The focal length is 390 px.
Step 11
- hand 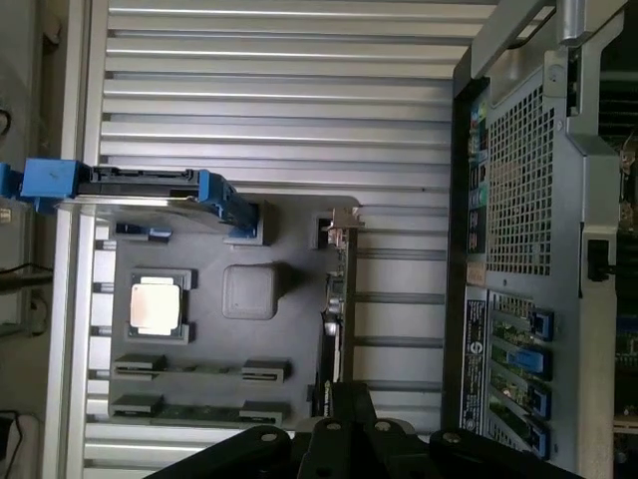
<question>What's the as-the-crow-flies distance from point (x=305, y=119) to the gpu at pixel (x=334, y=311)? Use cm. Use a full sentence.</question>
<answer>The Euclidean distance from point (x=305, y=119) to the gpu at pixel (x=334, y=311) measures 18.5 centimetres.</answer>
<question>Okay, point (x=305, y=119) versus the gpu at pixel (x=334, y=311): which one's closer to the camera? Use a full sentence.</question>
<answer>Looking at point (x=305, y=119) and the gpu at pixel (x=334, y=311), what sits nearer the lens is the gpu at pixel (x=334, y=311).</answer>
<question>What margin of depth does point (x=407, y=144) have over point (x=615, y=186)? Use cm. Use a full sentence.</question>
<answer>Measured from the camera, point (x=407, y=144) sits behind point (x=615, y=186) by 17.9 centimetres.</answer>
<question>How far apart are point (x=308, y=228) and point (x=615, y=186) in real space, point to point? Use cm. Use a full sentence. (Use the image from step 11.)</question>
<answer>The real-world distance between point (x=308, y=228) and point (x=615, y=186) is approximately 22.7 centimetres.</answer>
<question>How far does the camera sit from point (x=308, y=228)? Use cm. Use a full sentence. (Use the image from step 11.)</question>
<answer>Seen from the camera, point (x=308, y=228) lies at a depth of 35.4 centimetres.</answer>
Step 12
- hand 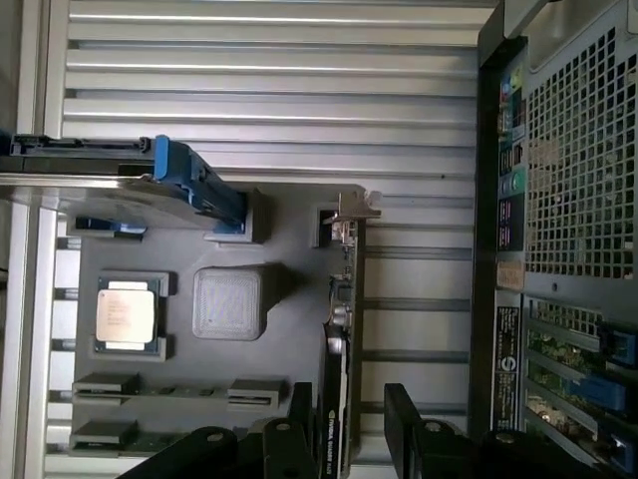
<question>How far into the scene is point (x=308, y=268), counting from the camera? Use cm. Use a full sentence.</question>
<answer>The distance between the lens and point (x=308, y=268) is 29.8 centimetres.</answer>
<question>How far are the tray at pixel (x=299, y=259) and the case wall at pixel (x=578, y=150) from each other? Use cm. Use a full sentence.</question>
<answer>In the real scene, the tray at pixel (x=299, y=259) and the case wall at pixel (x=578, y=150) are separated by 18.7 centimetres, point to point.</answer>
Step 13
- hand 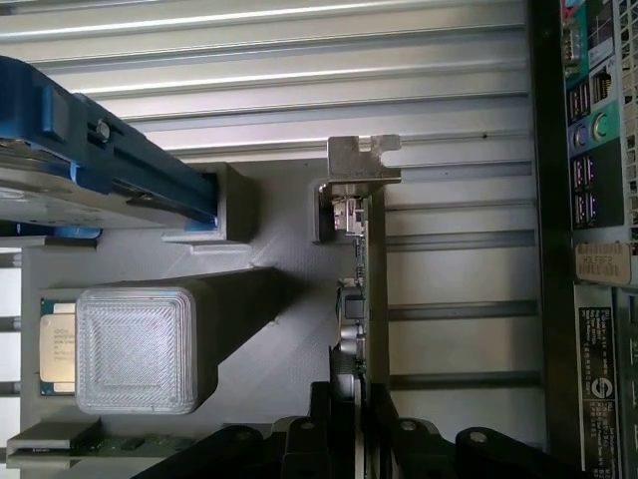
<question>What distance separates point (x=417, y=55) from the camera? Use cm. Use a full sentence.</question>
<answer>Measured from the camera, point (x=417, y=55) is 23.0 centimetres away.</answer>
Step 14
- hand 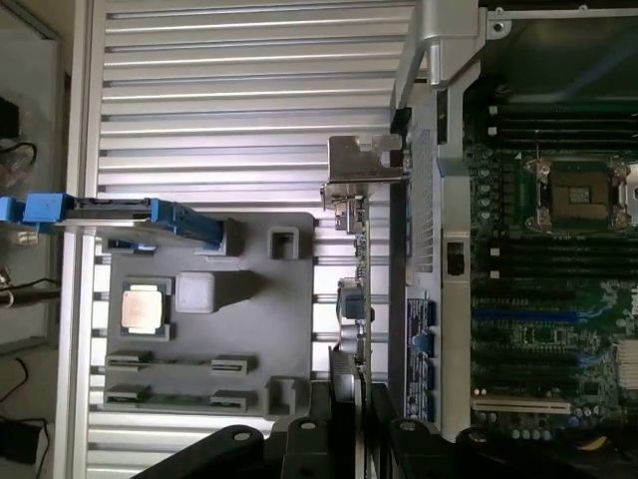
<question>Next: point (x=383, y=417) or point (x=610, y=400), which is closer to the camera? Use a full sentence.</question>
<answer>For point (x=383, y=417) versus point (x=610, y=400), closer to the camera is point (x=383, y=417).</answer>
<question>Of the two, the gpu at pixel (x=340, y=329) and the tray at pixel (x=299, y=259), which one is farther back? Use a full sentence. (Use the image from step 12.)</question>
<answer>For the gpu at pixel (x=340, y=329) versus the tray at pixel (x=299, y=259), the deeper object is the tray.</answer>
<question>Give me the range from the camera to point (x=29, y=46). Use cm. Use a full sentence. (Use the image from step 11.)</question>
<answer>Point (x=29, y=46) is at a depth of 109.4 centimetres.</answer>
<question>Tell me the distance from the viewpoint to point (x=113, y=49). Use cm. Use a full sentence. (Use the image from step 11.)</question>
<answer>Along the camera's viewing axis, point (x=113, y=49) is 36.9 centimetres out.</answer>
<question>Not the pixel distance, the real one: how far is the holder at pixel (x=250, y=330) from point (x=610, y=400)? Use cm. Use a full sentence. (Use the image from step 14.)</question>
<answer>The holder at pixel (x=250, y=330) and point (x=610, y=400) are 34.9 centimetres apart.</answer>
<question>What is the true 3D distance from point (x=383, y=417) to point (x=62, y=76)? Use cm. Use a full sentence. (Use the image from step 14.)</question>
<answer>The segment joining point (x=383, y=417) and point (x=62, y=76) has a length of 153.2 centimetres.</answer>
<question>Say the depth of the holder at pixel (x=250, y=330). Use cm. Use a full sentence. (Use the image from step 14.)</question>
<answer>The holder at pixel (x=250, y=330) lies at roughly 40.7 centimetres from the camera.</answer>
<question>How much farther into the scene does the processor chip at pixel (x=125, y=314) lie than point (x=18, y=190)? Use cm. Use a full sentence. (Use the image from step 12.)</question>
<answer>Subtracting the depth of point (x=18, y=190) from that of the processor chip at pixel (x=125, y=314) gives 12.0 centimetres.</answer>
